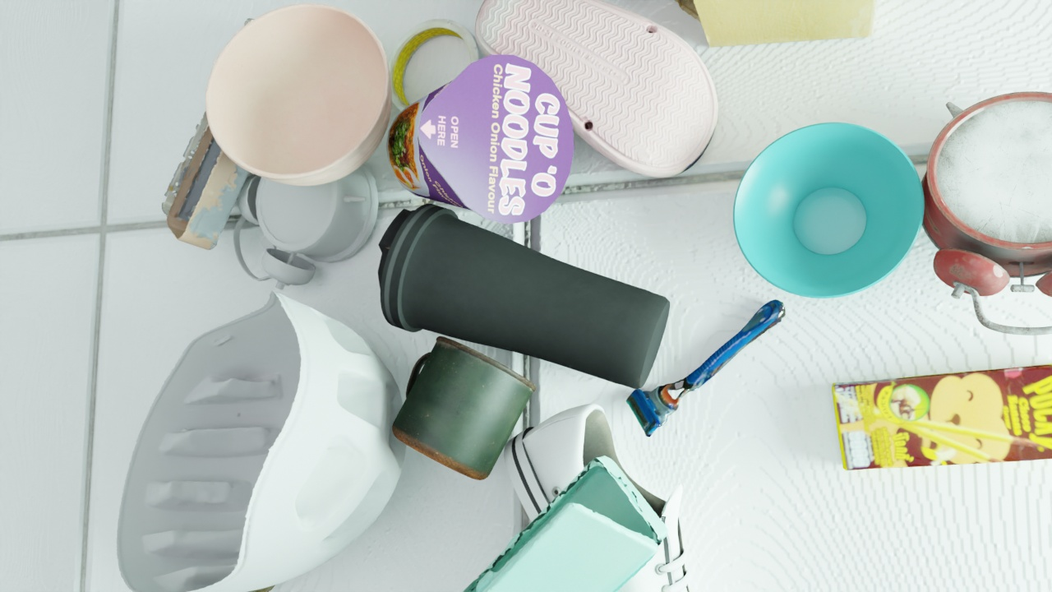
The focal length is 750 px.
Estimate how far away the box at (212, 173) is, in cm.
72.6
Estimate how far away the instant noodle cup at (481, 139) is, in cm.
59.6
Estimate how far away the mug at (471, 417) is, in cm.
57.7
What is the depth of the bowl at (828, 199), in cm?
53.5
